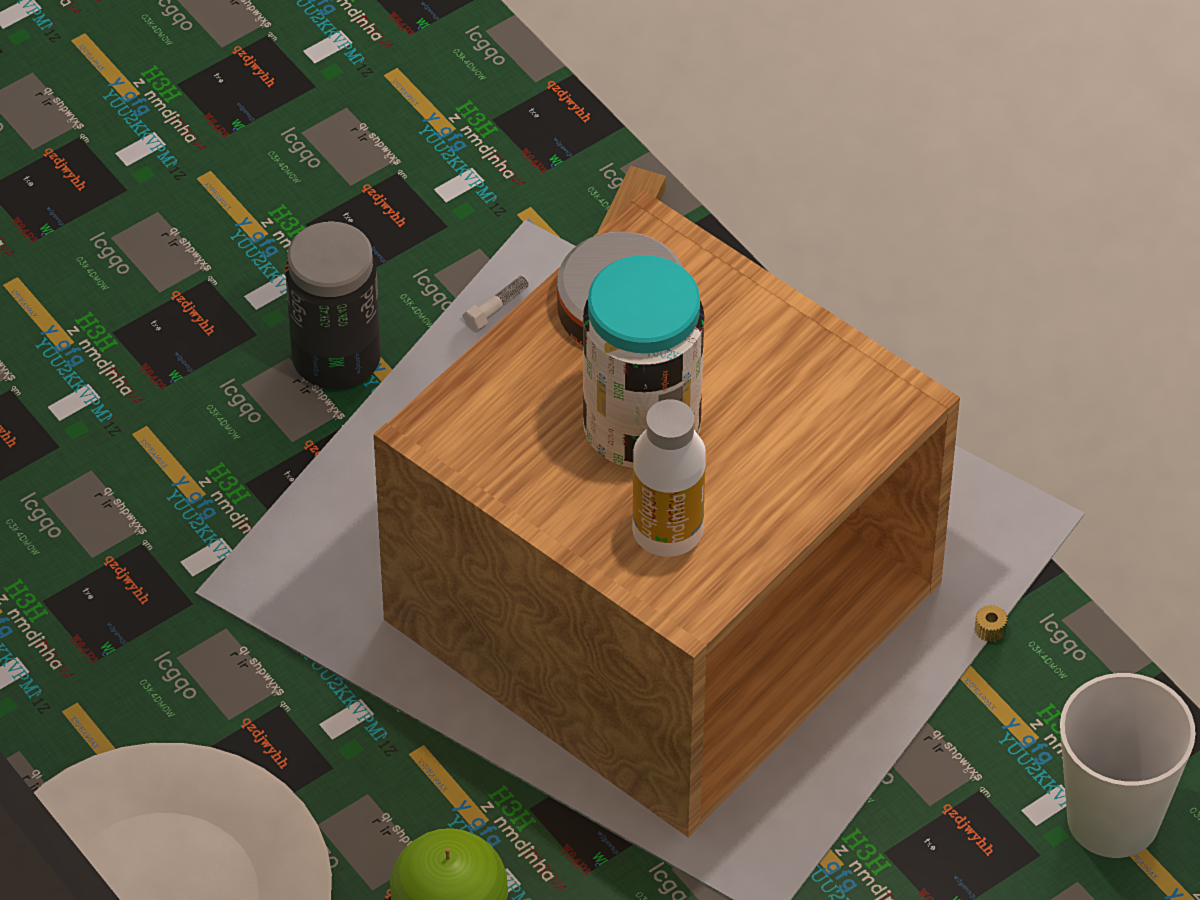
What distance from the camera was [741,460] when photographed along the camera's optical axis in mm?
3208

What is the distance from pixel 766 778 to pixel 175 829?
0.396m

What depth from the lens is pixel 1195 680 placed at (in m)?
4.204

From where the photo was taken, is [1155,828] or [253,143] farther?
[253,143]

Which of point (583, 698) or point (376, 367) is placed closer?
point (583, 698)

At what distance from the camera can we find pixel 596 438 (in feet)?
10.480

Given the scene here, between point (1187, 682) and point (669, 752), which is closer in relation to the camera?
point (669, 752)

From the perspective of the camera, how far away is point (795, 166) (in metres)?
4.547

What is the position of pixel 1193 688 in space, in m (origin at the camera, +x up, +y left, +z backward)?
(-0.203, -0.505, -4.199)

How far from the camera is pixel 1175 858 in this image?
3277 millimetres

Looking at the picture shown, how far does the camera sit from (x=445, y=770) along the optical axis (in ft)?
10.885

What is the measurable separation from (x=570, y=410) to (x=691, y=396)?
0.106 metres

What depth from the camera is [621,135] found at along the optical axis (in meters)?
3.655

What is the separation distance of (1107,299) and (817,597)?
1.136 meters

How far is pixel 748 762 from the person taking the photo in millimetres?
3304

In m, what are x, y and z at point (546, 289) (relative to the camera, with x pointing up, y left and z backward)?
(0.107, 0.036, -3.294)

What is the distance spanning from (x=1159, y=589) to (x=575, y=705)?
110.9 cm
